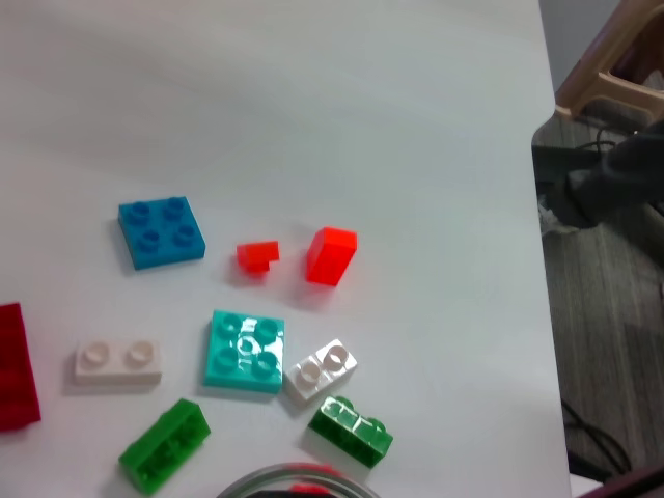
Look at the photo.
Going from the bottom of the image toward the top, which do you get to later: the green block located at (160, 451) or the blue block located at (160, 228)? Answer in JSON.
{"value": "the blue block"}
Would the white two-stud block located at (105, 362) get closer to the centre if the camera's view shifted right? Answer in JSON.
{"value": "no"}
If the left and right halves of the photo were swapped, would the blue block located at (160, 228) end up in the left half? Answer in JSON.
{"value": "no"}
